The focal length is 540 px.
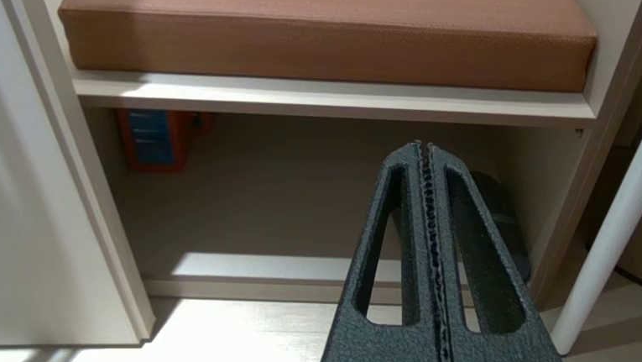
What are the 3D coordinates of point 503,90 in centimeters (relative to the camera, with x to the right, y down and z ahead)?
(24.9, -12.3, 71.7)

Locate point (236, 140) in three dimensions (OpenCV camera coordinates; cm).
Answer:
(-18.4, -8.7, 120.6)

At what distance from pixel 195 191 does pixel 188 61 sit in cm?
41.7

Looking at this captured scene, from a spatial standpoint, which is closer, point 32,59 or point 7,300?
point 32,59

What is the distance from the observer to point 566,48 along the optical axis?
0.67 meters

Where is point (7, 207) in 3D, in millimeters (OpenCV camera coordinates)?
(-397, 35, 719)

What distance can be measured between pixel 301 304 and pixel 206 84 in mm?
442

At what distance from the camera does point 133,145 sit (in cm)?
109.7

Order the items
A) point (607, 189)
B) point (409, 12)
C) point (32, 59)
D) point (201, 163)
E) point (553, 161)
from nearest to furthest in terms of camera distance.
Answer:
point (32, 59) → point (409, 12) → point (553, 161) → point (607, 189) → point (201, 163)

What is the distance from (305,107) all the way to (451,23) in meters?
0.21

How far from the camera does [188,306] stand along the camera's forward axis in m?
0.97

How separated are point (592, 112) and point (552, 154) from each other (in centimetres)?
13.8

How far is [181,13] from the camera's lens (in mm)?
696

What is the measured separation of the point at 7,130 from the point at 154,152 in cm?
46.7

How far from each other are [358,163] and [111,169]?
486 millimetres

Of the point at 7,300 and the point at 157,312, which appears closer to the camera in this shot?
the point at 7,300

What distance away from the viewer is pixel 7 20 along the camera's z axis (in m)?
0.56

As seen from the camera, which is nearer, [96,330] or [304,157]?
[96,330]

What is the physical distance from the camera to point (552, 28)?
0.67 m

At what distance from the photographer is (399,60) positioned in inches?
27.77

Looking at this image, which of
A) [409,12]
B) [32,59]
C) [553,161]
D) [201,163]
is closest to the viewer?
[32,59]

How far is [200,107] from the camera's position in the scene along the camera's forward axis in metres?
0.72

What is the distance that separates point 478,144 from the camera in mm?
1183
